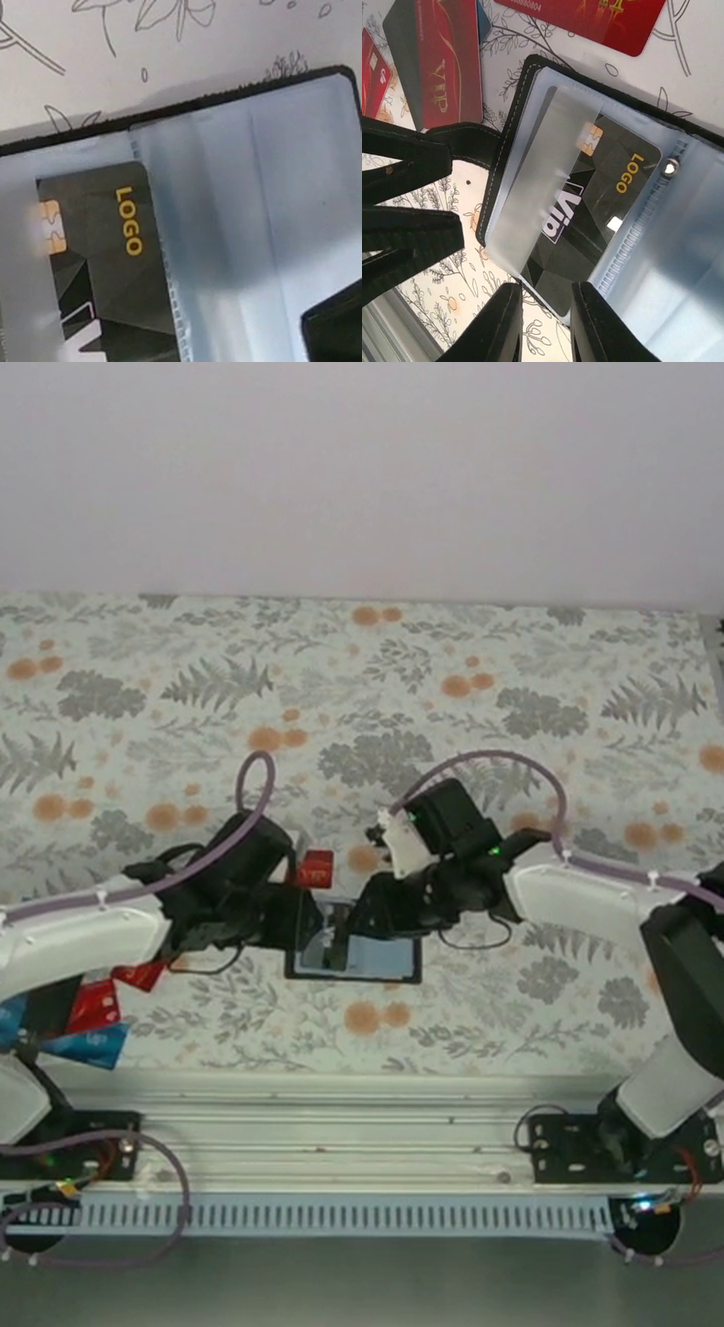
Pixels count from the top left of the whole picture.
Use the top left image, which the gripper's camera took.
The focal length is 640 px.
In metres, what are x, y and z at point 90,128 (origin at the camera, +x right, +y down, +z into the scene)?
(-0.022, -0.012, 0.150)

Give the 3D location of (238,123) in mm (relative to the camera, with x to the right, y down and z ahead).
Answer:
(13, -14, 162)

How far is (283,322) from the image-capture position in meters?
0.169

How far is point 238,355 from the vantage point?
0.525ft

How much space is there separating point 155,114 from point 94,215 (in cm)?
3.3

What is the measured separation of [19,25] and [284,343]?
0.102 metres

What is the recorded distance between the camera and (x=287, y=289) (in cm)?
17.1

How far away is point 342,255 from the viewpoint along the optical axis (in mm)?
182

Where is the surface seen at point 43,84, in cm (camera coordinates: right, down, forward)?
(-3.2, -2.2, 14.5)

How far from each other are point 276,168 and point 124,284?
2.06 inches

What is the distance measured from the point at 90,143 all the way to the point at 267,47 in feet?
0.226

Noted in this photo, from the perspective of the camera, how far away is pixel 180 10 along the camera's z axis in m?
0.170

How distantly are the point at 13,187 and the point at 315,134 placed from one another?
8.4 centimetres

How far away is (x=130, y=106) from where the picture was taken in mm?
159

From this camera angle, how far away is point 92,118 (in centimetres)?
15.2

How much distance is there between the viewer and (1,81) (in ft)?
0.457

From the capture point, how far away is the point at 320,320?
0.124 m

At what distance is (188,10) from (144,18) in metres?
0.014
